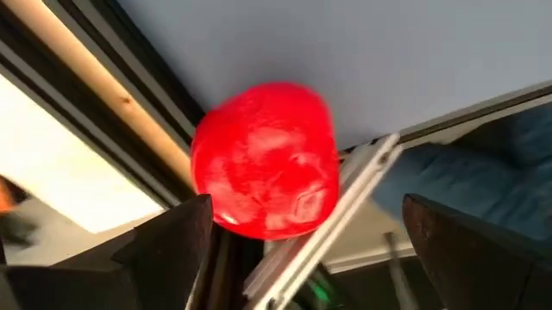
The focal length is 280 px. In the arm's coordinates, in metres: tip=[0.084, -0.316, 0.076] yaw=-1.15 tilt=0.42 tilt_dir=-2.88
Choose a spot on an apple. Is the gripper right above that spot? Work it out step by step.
Apple: at (265, 159)
Going straight down, the gripper lands at: (304, 173)
Error right in the picture ≈ -0.016 m
Error up in the picture ≈ 0.005 m
Picture right, in the arm's axes = (cos(yaw), sin(yaw)) = (cos(-1.15), sin(-1.15)) = (0.408, -0.913)
Picture up, in the arm's axes = (-sin(yaw), cos(yaw)) = (0.913, 0.408)
Move = error right × picture right + error up × picture up = -0.016 × (0.408, -0.913) + 0.005 × (0.913, 0.408) = (-0.002, 0.017) m
Goal = tip + move = (0.084, -0.316) + (-0.002, 0.017) = (0.082, -0.299) m
Distance to move = √((-0.002)² + 0.017²) = 0.017 m
Lined up (within 0.02 m)? 0.017 < 0.02, so yes
